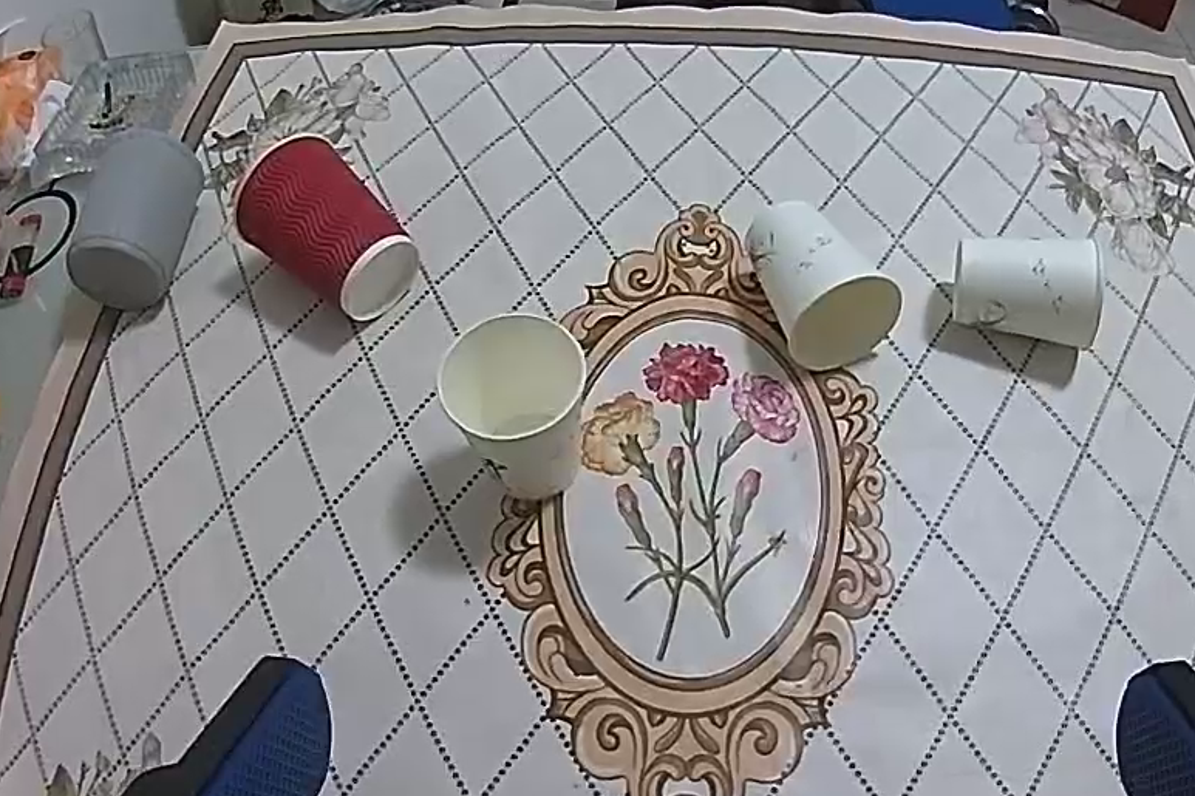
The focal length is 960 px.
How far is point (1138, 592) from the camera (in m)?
0.501
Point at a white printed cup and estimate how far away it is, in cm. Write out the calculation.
Pixel: (1041, 289)
Edges: (1026, 335), (1028, 239)
Span in the image = √((1028 − 1026)² + (335 − 239)²) = 96 px
True span ≈ 5.9 cm
Distance from the camera = focal length × true span / span in the image = 960 × 5.9 / 96 = 59.0 cm
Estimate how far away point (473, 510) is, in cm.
51.4
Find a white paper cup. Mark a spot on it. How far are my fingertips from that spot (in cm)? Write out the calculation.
Where the fingertips would meet: at (728, 657), depth ≈ 12.9 cm
White paper cup: at (835, 303), depth ≈ 53.2 cm
Ahead = object depth − fingertip depth = 53.2 − 12.9 = 40.3 cm
Right of the fingertips ≈ 6.4 cm
Down from the fingertips ≈ -8.8 cm
Straight-line distance = √(ahead² + right² + down²) = √(40.3² + 6.4² + (-8.8)²) = 41.7 cm
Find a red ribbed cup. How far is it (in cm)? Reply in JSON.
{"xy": [303, 206], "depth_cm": 53.9}
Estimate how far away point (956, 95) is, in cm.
73.0
